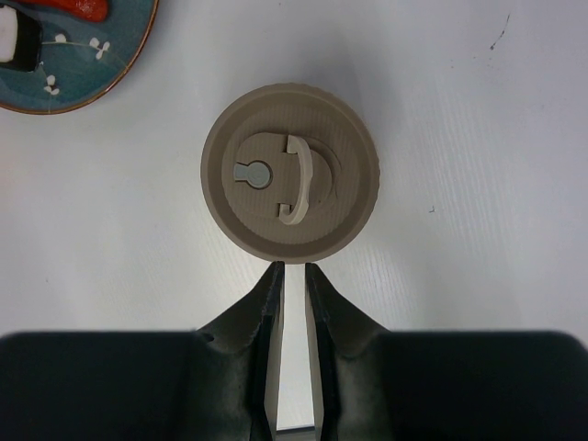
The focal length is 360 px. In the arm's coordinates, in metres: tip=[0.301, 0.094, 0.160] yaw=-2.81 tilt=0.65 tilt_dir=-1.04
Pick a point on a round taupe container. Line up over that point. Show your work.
Round taupe container: at (290, 170)
Going straight down, the gripper lands at: (316, 221)
Error right in the picture ≈ -0.016 m
Error up in the picture ≈ 0.034 m
Picture right, in the arm's axes = (cos(yaw), sin(yaw)) = (cos(-2.81), sin(-2.81)) = (-0.946, -0.326)
Picture up, in the arm's axes = (-sin(yaw), cos(yaw)) = (0.326, -0.946)
Move = error right * picture right + error up * picture up = -0.016 * (-0.946, -0.326) + 0.034 * (0.326, -0.946) = (0.026, -0.027) m
Goal = tip + move = (0.301, 0.094) + (0.026, -0.027) = (0.327, 0.067) m
Distance to move = sqrt(0.026^2 + (-0.027)^2) = 0.037 m
Lined up to begin with (within 0.02 m)? 0.037 >= 0.02, so no
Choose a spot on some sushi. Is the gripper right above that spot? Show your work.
Sushi: at (21, 32)
Going straight down, the gripper lands at: (316, 221)
Error right in the picture ≈ -0.216 m
Error up in the picture ≈ 0.131 m
Picture right, in the arm's axes = (cos(yaw), sin(yaw)) = (cos(-2.81), sin(-2.81)) = (-0.946, -0.326)
Picture up, in the arm's axes = (-sin(yaw), cos(yaw)) = (0.326, -0.946)
Move = error right * picture right + error up * picture up = -0.216 * (-0.946, -0.326) + 0.131 * (0.326, -0.946) = (0.247, -0.054) m
Goal = tip + move = (0.301, 0.094) + (0.247, -0.054) = (0.548, 0.040) m
Distance to move = sqrt(0.247^2 + (-0.054)^2) = 0.253 m
Lined up (within 0.02 m)? 0.253 >= 0.02, so no
